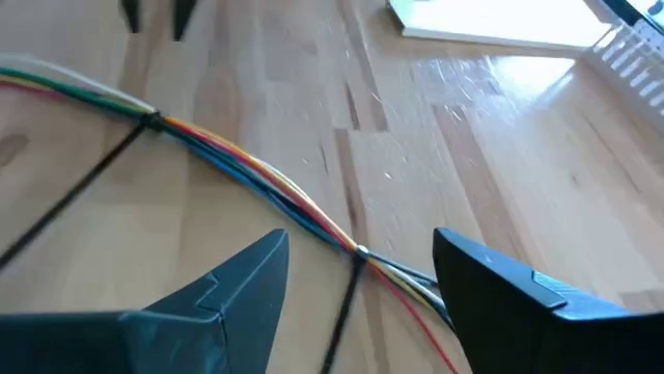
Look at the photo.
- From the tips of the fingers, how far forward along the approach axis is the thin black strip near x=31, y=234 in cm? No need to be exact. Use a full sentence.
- For the fingertips to be even with the thin black strip near x=31, y=234, the arm must advance 4 centimeters.
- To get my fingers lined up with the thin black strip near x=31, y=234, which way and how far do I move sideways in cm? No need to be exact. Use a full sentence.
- The sideways correction needed to align the end effector with the thin black strip near x=31, y=234 is 14 centimeters left.
